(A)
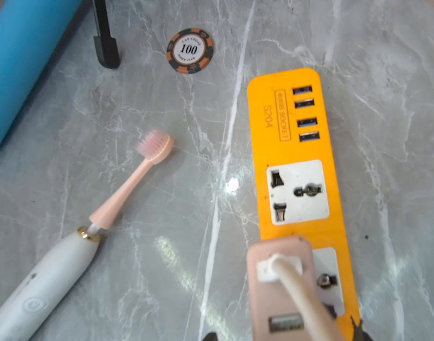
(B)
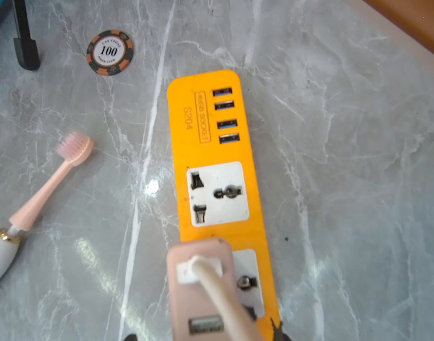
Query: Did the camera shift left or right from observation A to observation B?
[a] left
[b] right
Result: [b] right
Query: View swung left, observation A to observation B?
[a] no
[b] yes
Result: [a] no
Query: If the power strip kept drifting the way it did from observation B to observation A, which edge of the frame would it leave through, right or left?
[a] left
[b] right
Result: [b] right
